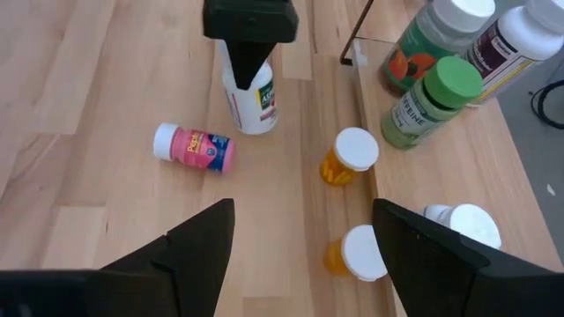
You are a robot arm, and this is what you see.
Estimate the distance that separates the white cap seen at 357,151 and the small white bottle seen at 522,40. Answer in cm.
About 19.3cm

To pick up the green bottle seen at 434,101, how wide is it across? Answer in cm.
About 4.4cm

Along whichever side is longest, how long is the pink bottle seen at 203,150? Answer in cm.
About 7.8cm

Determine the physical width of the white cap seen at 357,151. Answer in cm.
About 4.4cm

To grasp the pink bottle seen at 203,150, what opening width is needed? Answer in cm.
About 3.6cm

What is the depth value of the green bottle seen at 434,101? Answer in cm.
About 25.0cm

